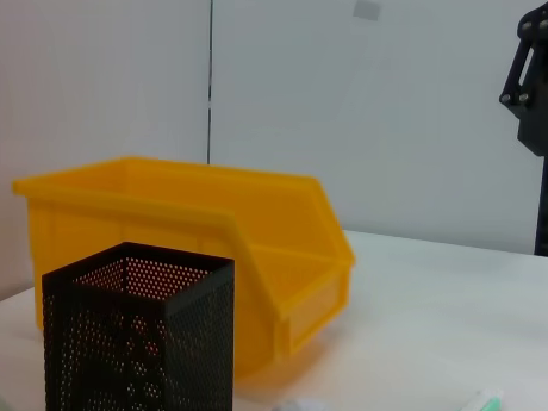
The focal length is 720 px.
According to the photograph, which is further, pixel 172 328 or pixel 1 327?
pixel 1 327

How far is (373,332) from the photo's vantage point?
57.4 centimetres

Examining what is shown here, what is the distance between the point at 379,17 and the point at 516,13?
143mm

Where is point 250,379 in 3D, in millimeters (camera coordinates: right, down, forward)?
(-16, 116, 489)

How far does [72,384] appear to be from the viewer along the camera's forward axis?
0.34m

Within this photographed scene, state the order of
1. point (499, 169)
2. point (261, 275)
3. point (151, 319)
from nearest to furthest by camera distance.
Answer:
point (151, 319) → point (261, 275) → point (499, 169)

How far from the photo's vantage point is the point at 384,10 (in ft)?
2.71

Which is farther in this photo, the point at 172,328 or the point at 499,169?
the point at 499,169

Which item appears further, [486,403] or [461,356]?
[461,356]

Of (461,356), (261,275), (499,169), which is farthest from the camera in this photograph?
(499,169)

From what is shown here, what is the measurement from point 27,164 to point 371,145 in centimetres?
40.7

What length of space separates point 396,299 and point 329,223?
13.9cm

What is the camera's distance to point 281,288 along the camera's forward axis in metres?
0.56

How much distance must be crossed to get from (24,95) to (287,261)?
10.57 inches

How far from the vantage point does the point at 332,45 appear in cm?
85.3

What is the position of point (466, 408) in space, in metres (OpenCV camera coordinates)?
(0.112, 0.119, 0.443)

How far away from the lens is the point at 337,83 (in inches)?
33.87

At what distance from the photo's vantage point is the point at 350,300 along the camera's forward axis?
0.64m

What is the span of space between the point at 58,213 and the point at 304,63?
1.475ft

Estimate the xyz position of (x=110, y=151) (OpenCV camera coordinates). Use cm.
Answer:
(-16.8, -5.5, 73.6)

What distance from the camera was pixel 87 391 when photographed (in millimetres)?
342

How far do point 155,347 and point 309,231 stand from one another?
0.25 meters

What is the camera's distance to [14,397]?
0.45 meters
